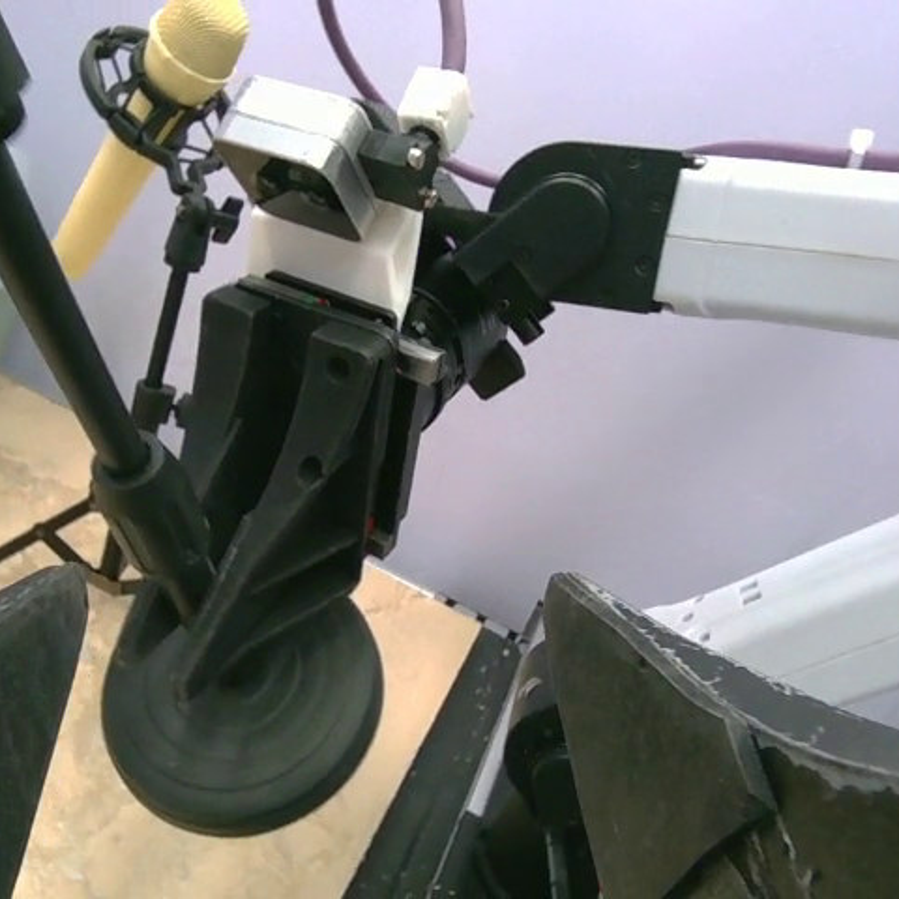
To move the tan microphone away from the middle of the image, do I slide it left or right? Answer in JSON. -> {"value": "left"}
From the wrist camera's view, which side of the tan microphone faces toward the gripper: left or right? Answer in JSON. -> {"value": "right"}
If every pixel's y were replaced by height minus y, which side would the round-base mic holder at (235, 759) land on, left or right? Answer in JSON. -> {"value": "left"}
